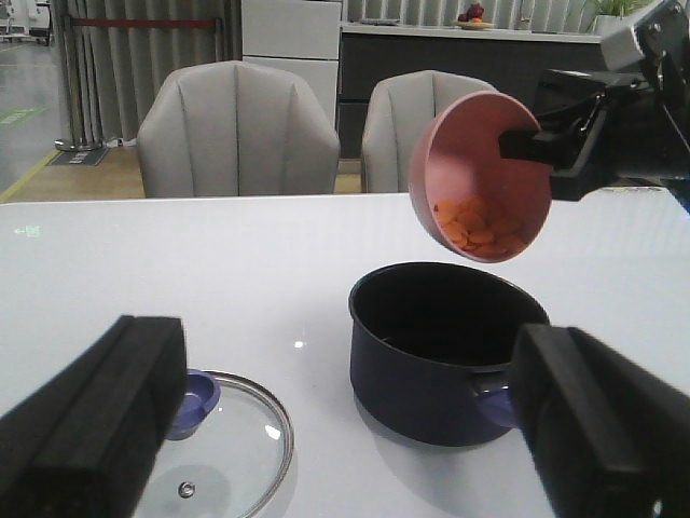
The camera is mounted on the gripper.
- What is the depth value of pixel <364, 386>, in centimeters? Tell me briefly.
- Seen from the camera, pixel <364, 386> lies at a depth of 45.2 cm.
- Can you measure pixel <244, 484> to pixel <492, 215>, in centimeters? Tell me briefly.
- The distance separating pixel <244, 484> and pixel <492, 215> is roughly 28.8 cm.
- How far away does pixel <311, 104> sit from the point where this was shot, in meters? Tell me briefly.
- The camera sees pixel <311, 104> at a depth of 1.343 m.
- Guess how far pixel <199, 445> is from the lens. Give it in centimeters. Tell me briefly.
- In camera coordinates, pixel <199, 445> has a depth of 42.2 cm.
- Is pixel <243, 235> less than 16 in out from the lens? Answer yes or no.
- No.
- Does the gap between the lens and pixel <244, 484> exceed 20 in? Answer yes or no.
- No.
